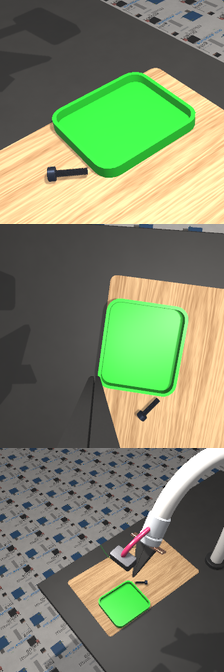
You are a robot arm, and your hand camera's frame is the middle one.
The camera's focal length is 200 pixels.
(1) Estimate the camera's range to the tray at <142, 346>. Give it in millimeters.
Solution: 380 mm
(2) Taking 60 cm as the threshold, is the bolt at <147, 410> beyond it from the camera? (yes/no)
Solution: no
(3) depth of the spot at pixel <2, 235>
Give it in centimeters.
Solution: 37.6 cm
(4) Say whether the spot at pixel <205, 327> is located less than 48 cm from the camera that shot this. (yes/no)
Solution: yes
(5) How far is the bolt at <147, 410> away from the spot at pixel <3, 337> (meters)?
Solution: 0.313 m
